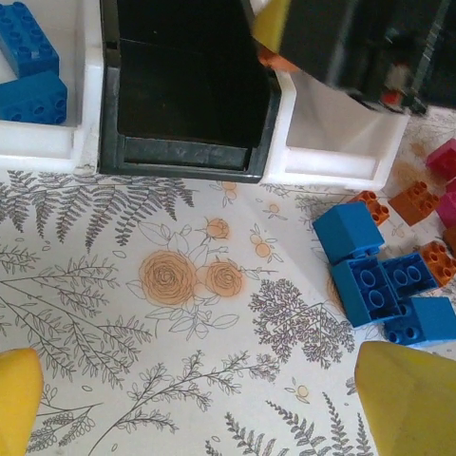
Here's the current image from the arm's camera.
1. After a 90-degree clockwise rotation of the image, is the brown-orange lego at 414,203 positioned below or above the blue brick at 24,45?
Below
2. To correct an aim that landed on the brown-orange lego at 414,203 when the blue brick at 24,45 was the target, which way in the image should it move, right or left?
Left
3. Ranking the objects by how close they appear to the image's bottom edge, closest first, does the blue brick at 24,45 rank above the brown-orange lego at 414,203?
No
